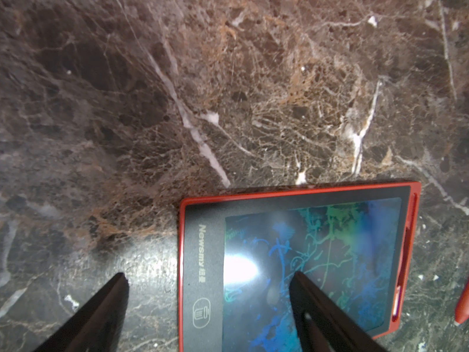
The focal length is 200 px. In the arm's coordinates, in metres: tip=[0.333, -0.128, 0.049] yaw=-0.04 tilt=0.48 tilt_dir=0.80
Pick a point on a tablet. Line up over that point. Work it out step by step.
Tablet: pixel (338, 233)
Spot straight below the gripper: (194, 254)
Offset right in the picture ≈ 0.117 m
Offset up in the picture ≈ -0.003 m
Picture right, in the arm's axes = (cos(yaw), sin(yaw)) = (cos(-0.04), sin(-0.04)) = (0.999, -0.040)
Picture up, in the arm's axes = (-sin(yaw), cos(yaw)) = (0.040, 0.999)
Move = offset right × picture right + offset up × picture up = 0.117 × (0.999, -0.040) + (-0.003) × (0.040, 0.999) = (0.117, -0.008) m
Goal = tip + move = (0.333, -0.128) + (0.117, -0.008) = (0.450, -0.136) m
Distance to move = √(0.117² + (-0.008)²) = 0.117 m
Already lined up (within 0.02 m)? 0.117 ≥ 0.02, so no
